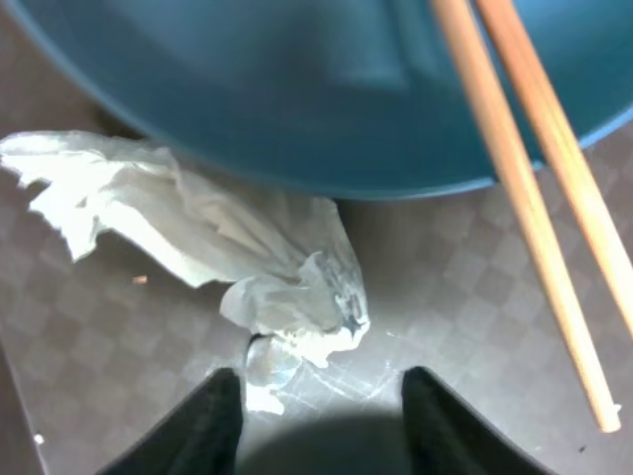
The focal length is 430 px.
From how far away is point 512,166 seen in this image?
0.092 meters

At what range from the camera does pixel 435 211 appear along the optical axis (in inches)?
5.84

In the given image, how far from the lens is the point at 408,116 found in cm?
13.8

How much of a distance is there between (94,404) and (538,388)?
0.158 meters

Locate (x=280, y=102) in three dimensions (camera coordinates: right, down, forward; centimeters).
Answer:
(-1.2, -4.4, 13.9)

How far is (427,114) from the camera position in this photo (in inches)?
5.40

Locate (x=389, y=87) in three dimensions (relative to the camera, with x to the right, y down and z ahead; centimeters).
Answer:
(2.4, -5.0, 14.3)

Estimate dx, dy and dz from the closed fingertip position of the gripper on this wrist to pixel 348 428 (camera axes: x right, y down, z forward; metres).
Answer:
(0.012, 0.034, 0.057)

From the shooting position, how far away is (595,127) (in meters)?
0.098

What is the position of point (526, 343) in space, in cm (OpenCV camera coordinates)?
(7.5, 3.8, 15.2)

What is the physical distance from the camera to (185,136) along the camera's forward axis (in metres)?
0.099

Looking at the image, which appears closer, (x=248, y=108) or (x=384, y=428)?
(x=248, y=108)

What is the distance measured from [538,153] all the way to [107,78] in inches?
3.99

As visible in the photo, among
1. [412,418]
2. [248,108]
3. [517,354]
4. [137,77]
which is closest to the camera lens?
[412,418]

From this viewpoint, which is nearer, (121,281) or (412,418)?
(412,418)

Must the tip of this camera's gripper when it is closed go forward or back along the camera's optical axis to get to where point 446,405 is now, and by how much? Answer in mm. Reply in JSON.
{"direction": "back", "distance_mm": 21}

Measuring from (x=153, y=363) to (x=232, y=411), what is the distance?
69 millimetres

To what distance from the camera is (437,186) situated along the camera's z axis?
98 mm

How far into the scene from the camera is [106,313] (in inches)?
5.81

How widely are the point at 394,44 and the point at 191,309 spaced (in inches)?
4.46

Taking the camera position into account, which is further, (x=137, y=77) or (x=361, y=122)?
(x=361, y=122)

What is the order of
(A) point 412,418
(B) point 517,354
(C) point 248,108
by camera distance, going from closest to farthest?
(A) point 412,418 → (C) point 248,108 → (B) point 517,354

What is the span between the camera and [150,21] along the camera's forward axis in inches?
5.10

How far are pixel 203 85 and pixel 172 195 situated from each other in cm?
3.7

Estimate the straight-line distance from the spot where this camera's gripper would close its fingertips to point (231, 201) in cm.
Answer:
5.2

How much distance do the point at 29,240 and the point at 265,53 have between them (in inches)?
4.03

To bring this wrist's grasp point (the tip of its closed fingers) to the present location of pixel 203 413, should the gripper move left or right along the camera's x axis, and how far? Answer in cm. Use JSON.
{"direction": "left", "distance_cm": 1.9}
